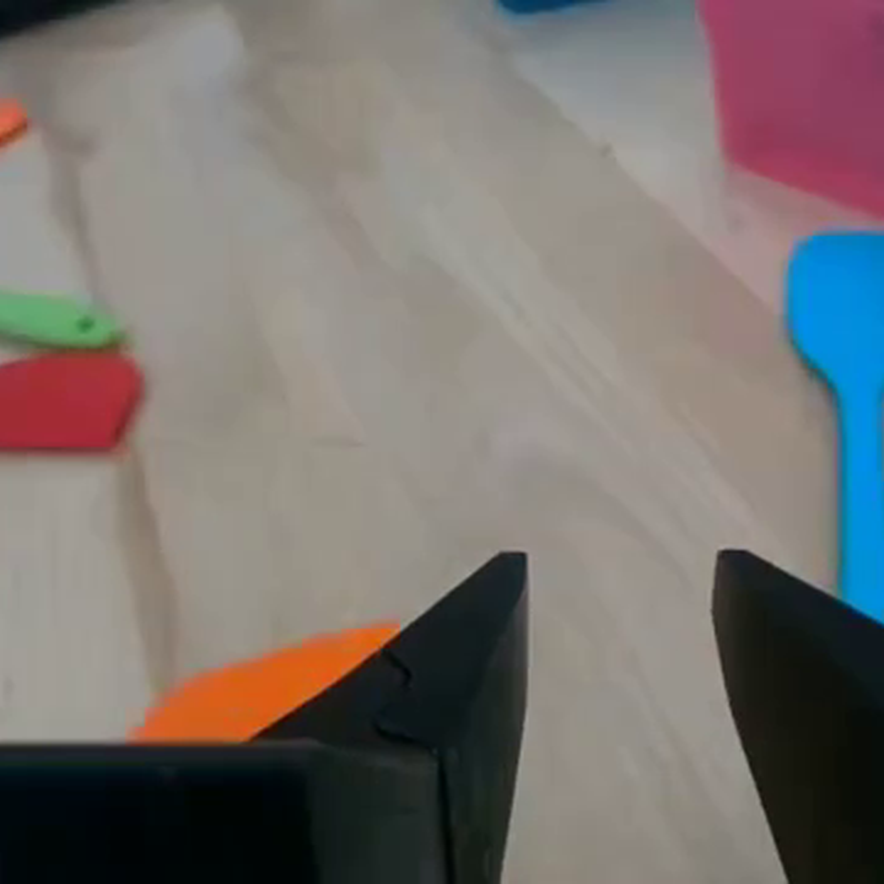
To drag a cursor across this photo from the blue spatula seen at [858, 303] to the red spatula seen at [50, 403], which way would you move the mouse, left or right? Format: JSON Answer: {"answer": "left"}
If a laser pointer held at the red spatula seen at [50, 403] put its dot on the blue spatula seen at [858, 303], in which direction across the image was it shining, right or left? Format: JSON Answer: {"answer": "right"}
